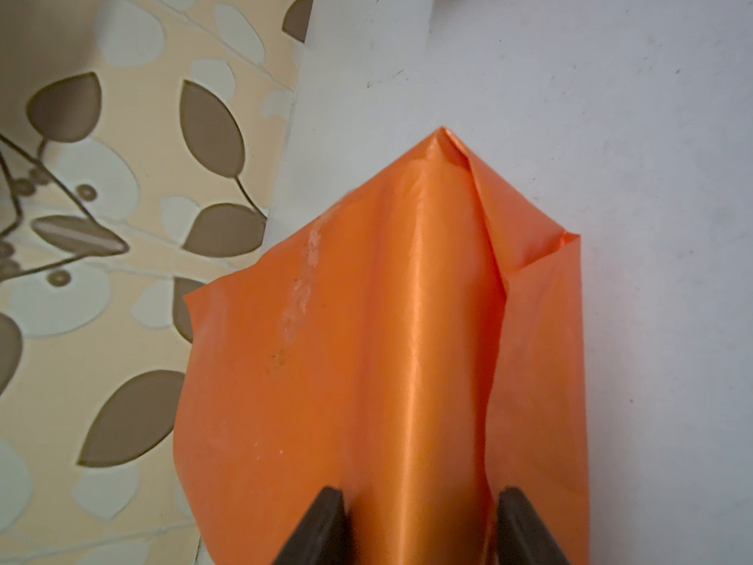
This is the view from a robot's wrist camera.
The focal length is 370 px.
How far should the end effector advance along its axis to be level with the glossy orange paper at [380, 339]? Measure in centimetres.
2.1 centimetres
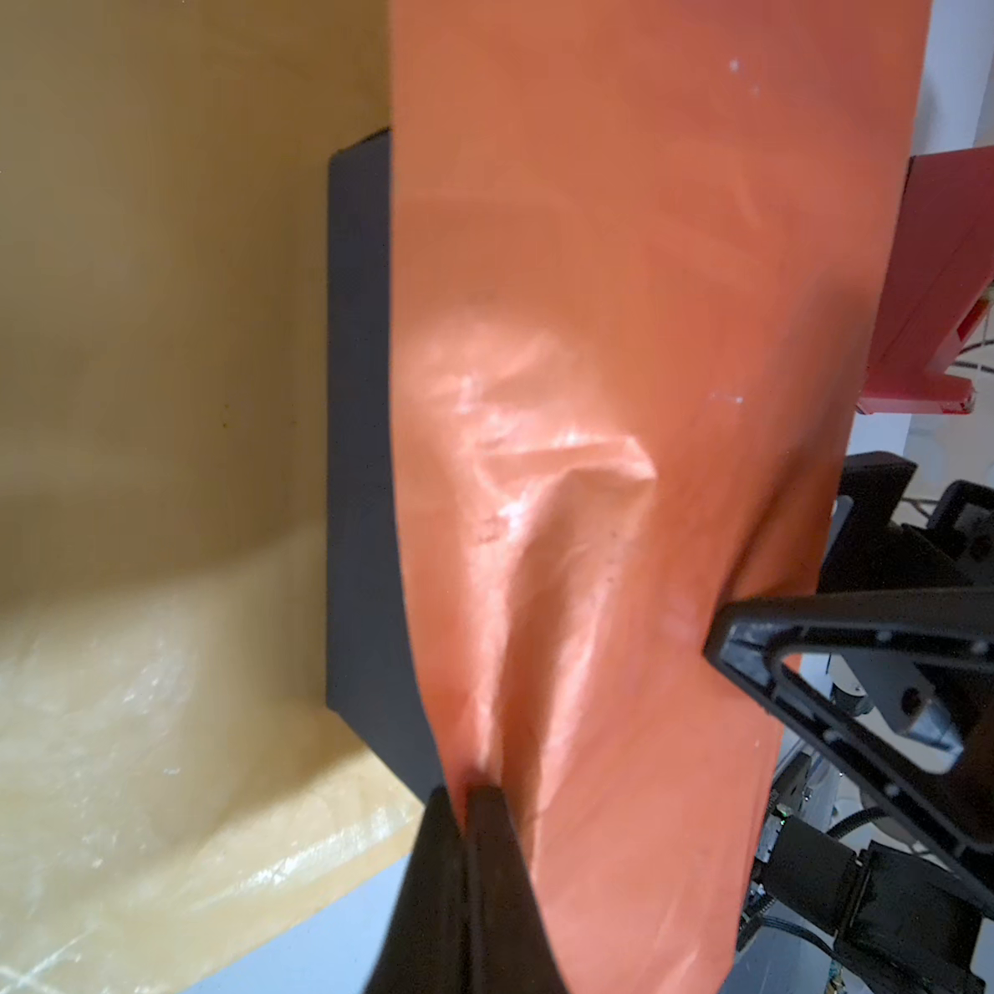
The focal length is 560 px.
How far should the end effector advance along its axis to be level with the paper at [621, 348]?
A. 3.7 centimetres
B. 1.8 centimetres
B
